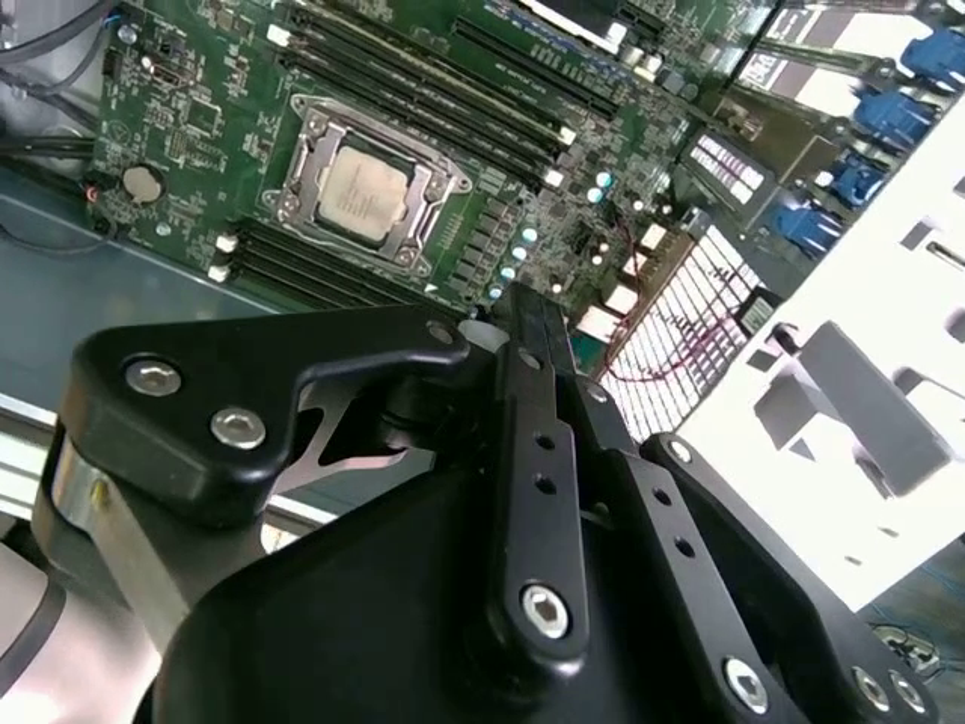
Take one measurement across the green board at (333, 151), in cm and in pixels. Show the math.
True size ≈ 30.7 cm
Endpoints: (98, 142), (666, 165)
Apparent size = √((666 - 98)² + (165 - 142)²) = 568 px
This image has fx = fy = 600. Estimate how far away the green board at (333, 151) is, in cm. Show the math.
Distance = focal length · true size / apparent size = 600 · 30.7 / 568 = 32.4 cm
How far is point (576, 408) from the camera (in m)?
0.12
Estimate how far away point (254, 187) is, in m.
0.33
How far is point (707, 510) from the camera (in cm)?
10.4
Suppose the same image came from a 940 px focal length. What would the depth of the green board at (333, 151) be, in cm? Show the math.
Distance = focal length · true size / apparent size = 940 · 30.7 / 568 = 50.8 cm
